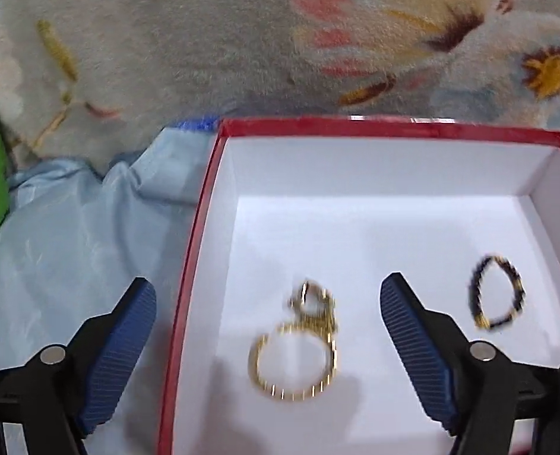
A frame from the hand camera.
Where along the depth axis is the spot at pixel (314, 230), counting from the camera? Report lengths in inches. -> 12.6 inches
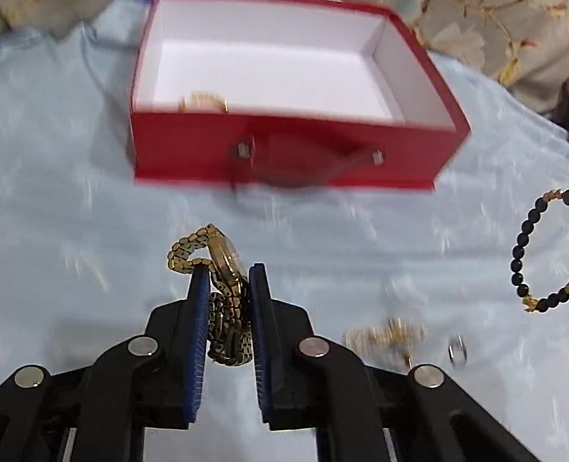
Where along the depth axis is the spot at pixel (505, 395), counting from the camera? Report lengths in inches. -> 10.7 inches
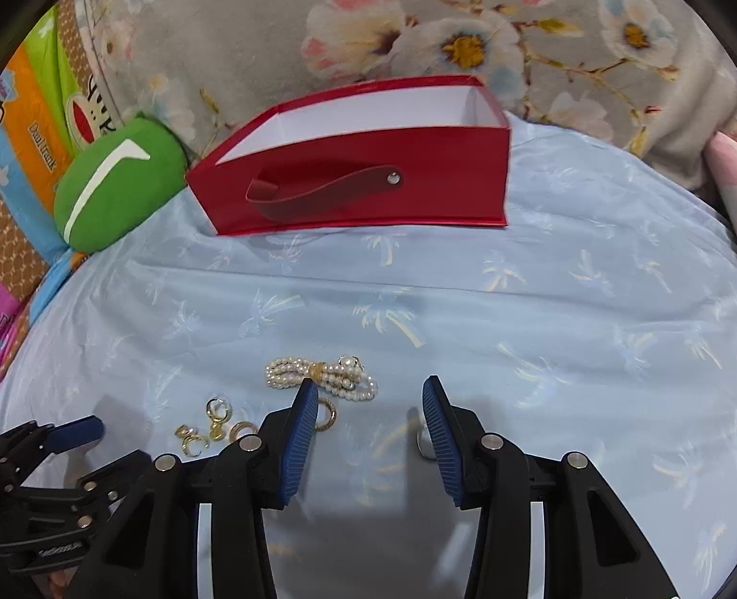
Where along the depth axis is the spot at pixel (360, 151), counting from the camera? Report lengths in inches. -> 8.5 inches
